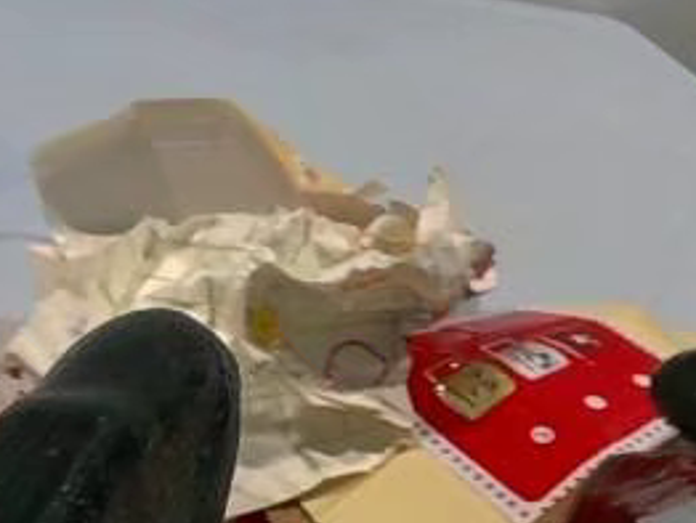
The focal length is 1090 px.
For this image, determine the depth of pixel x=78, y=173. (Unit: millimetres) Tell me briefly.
Its depth is about 350 mm.
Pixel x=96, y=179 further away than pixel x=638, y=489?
Yes.
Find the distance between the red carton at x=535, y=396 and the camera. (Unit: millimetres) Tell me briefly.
Its depth is about 278 mm.
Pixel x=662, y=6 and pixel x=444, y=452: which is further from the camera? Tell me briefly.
Pixel x=662, y=6 is further away.
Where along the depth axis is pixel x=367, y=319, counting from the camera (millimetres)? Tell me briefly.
It's 275 mm away.
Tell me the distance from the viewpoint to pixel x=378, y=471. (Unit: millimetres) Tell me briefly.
It's about 262 mm away.
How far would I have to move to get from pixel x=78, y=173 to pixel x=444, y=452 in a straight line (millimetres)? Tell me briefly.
Best guess: 155 mm.
